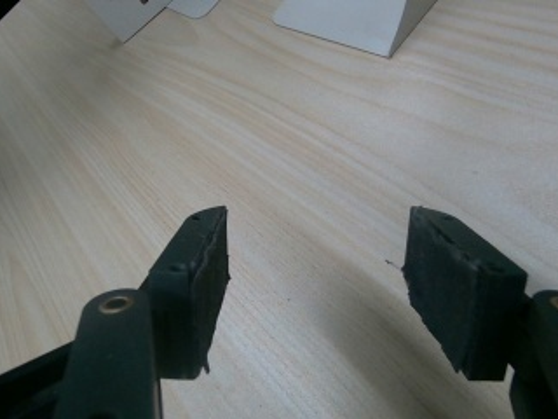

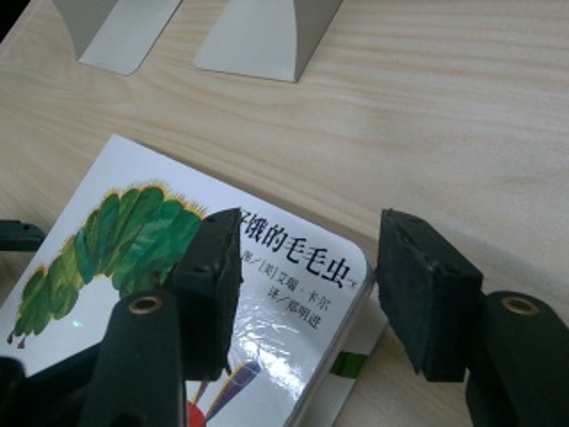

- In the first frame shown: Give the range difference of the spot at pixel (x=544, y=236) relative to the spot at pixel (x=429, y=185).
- Looks like -2.2 cm.
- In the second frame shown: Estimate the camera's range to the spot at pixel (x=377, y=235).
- About 14.5 cm from the camera.
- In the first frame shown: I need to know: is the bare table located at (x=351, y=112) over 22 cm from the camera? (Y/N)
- N
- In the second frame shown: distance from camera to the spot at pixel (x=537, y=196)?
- About 12.6 cm from the camera.
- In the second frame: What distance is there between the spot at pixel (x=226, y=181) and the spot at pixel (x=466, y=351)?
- Roughly 14.0 cm in a straight line.
